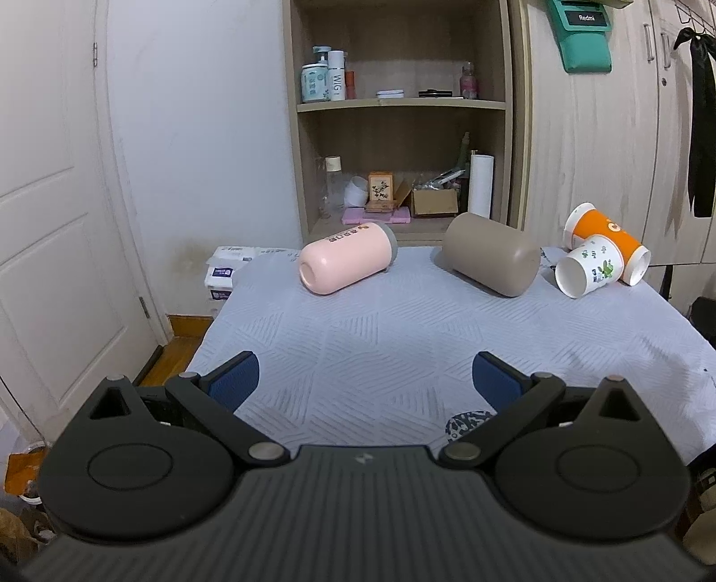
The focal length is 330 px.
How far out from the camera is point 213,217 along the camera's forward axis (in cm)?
114.1

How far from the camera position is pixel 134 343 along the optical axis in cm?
115.3

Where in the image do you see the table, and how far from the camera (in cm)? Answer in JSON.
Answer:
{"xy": [402, 358], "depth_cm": 27.9}

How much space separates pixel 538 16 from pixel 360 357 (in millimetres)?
707

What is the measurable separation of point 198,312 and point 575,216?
1.426 metres

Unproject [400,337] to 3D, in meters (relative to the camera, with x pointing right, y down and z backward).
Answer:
(0.036, 0.056, -0.306)

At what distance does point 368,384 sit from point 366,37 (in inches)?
36.21

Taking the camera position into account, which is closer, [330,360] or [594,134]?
[330,360]

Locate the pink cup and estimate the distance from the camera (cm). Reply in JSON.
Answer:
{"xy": [347, 264], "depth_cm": 36.3}

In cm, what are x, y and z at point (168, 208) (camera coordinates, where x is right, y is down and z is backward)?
(-75.4, -26.7, -112.7)

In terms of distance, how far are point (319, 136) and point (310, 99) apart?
0.216 metres

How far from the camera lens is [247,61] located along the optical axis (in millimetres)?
871

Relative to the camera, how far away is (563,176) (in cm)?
59.6

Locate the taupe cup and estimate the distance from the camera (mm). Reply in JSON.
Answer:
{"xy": [492, 259], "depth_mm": 340}

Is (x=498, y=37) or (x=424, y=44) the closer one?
(x=498, y=37)

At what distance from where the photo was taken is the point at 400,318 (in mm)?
331

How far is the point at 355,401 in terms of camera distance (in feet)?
0.775

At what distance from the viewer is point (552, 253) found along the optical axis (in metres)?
0.455

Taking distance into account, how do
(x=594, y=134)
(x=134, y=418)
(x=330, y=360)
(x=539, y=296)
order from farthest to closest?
(x=594, y=134) > (x=539, y=296) > (x=330, y=360) > (x=134, y=418)

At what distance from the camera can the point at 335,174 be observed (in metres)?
0.842
